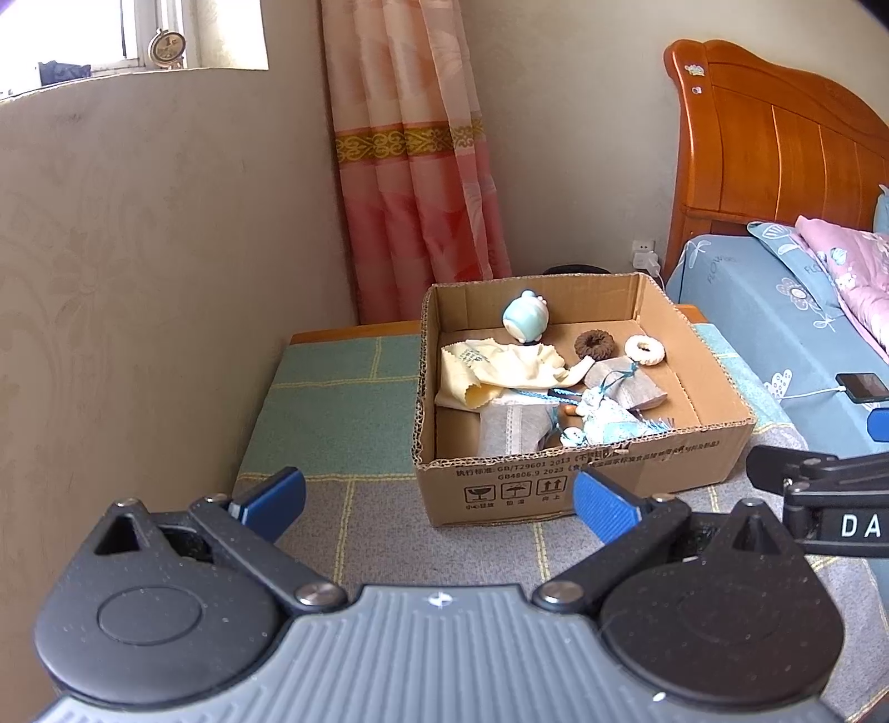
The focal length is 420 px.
quick one: does the cardboard box located at (464, 488) move right or left to get to the white scrunchie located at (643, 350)?
right
Measured against the yellow cloth located at (477, 370), does the white scrunchie sit left or right in the frame?
right
Starting at the small teal plush toy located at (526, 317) in the picture, would you move down or up to reach the cardboard box located at (464, 488)?
down
Using the cardboard box located at (464, 488) as the baseline, is the white scrunchie closer to the camera or farther from it?
farther
On the screen, to get to the cardboard box located at (464, 488), which vertical direction does the white scrunchie need to take?
down
Along the camera's depth axis, is the small teal plush toy farther or closer than the cardboard box located at (464, 488)?
farther
What is the camera-frame offset (left/right, up/down, forward/back) of the yellow cloth located at (477, 370) relative to the small teal plush toy located at (526, 317)? Report lengths in cm. Count left and down and forward as positive.
[5.7, 5.5, -4.8]
